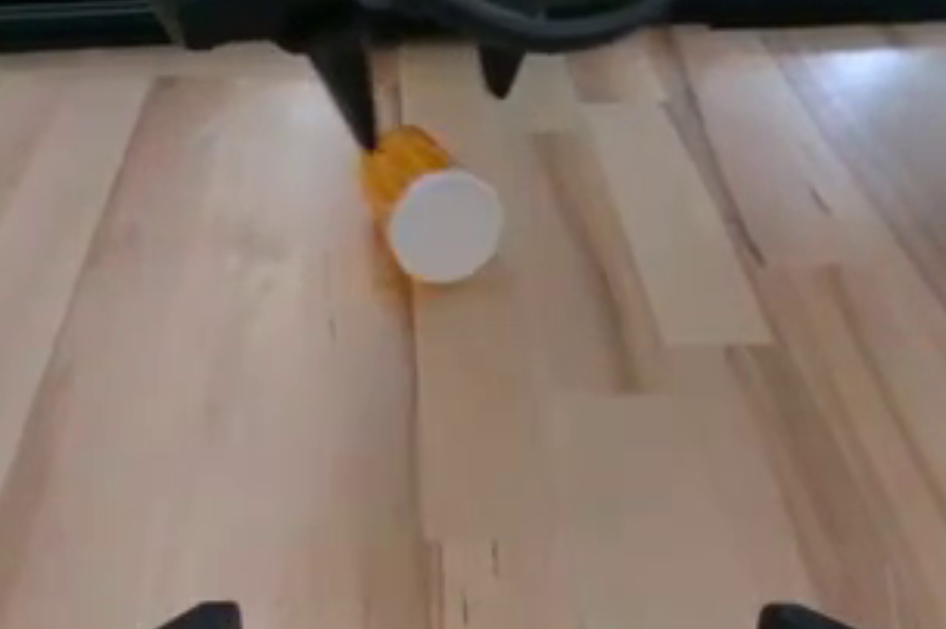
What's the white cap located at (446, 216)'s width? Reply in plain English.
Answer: 4.6 cm wide.
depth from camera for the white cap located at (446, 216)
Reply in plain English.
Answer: The white cap located at (446, 216) sits about 38.8 cm away.
